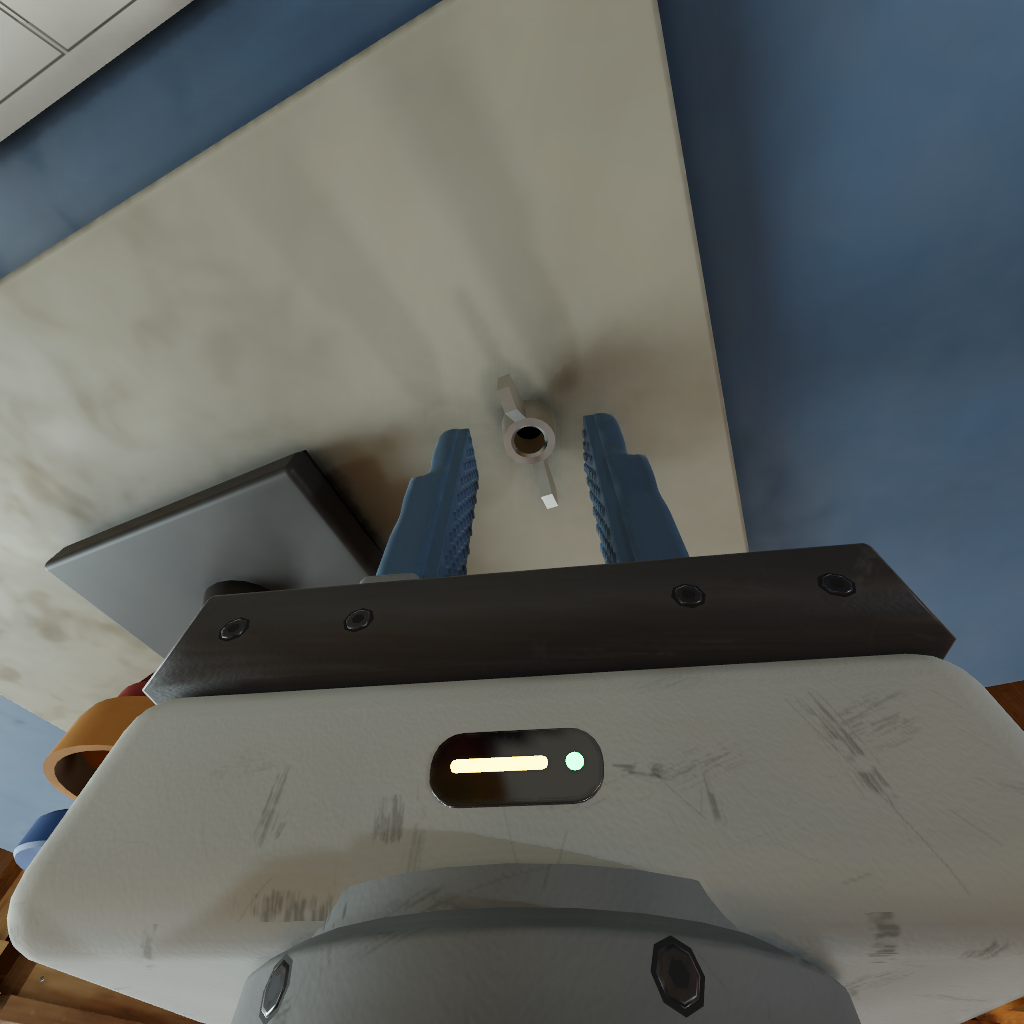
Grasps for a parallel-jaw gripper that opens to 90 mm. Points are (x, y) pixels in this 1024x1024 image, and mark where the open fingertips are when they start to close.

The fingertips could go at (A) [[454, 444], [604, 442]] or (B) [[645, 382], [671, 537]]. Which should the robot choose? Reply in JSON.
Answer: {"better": "A", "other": "misses"}

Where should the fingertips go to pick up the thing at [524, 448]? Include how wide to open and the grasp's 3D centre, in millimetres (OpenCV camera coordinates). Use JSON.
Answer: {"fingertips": [[475, 436], [584, 426]], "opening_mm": 39, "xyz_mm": [6, -29, 172]}

